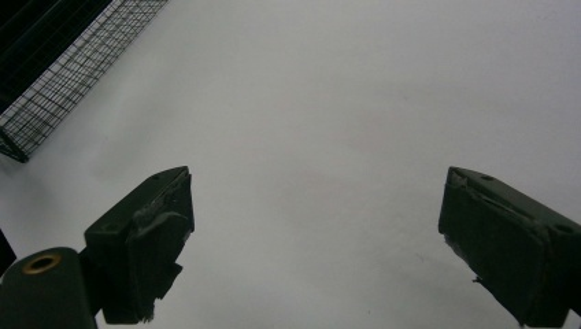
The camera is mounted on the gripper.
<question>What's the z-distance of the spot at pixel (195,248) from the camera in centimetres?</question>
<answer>Approximately 19.2 cm.</answer>
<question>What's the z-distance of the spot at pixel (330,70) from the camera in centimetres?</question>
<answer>Approximately 22.2 cm.</answer>
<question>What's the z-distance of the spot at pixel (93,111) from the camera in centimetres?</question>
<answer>Approximately 33.4 cm.</answer>
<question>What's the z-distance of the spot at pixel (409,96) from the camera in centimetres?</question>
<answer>Approximately 18.5 cm.</answer>
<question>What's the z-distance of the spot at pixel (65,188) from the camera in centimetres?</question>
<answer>Approximately 28.3 cm.</answer>
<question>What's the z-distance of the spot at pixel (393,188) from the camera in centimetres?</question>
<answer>Approximately 16.1 cm.</answer>
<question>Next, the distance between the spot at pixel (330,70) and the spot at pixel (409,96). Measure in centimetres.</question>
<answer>Approximately 6.4 cm.</answer>
